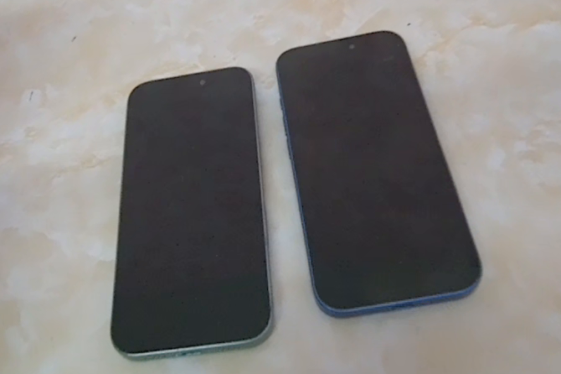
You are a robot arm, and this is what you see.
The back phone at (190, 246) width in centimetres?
6.9 centimeters

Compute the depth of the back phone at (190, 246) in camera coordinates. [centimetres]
25.9 centimeters

